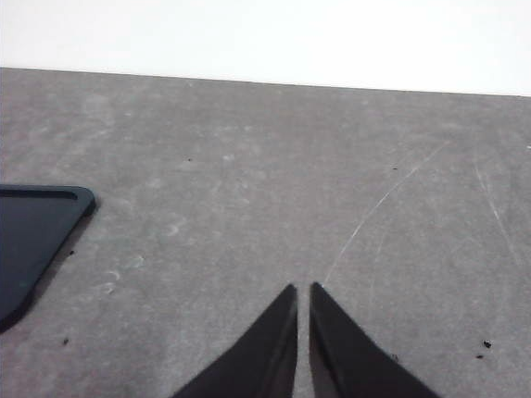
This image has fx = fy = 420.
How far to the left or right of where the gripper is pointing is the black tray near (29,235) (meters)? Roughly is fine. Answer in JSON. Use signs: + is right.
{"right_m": -0.21}
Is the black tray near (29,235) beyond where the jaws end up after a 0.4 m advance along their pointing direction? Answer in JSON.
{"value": false}
